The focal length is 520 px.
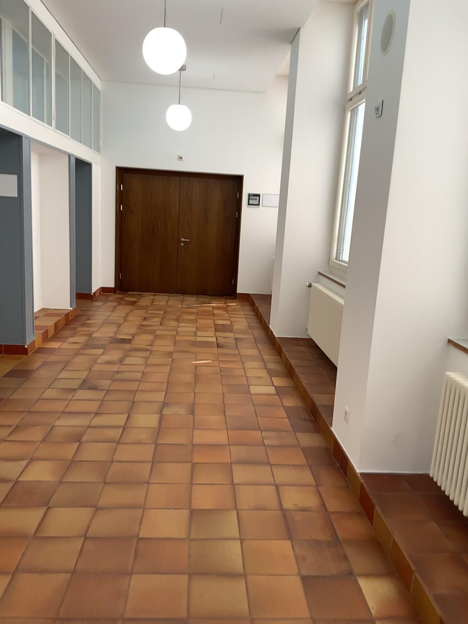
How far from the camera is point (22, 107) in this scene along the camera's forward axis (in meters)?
4.74

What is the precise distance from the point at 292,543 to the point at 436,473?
90cm

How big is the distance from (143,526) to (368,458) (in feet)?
4.53

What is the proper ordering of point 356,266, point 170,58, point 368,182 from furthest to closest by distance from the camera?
point 170,58
point 356,266
point 368,182

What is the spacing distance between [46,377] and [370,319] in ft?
9.77

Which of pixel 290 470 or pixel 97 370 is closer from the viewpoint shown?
pixel 290 470

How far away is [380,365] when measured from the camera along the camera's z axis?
2.96 metres

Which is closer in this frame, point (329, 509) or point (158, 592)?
point (158, 592)

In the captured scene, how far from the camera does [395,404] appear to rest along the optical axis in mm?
3014

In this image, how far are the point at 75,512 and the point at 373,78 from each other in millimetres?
2833

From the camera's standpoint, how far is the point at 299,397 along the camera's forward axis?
14.6 ft

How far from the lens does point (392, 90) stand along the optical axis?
2.69 meters

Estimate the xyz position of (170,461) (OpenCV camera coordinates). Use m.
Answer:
(-0.39, 0.98, 3.25)

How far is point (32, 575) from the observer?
86.8 inches

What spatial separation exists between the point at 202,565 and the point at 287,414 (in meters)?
1.89

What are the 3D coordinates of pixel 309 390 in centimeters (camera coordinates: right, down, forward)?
(68, 75, 457)

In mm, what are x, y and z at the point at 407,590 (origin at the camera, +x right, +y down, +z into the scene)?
(751, 1229, 2229)

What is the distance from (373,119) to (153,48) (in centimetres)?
237

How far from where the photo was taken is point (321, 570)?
92.1 inches

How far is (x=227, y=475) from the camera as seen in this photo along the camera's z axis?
122 inches

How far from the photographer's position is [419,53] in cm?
266

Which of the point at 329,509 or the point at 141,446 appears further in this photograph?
the point at 141,446

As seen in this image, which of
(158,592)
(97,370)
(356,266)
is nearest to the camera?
(158,592)
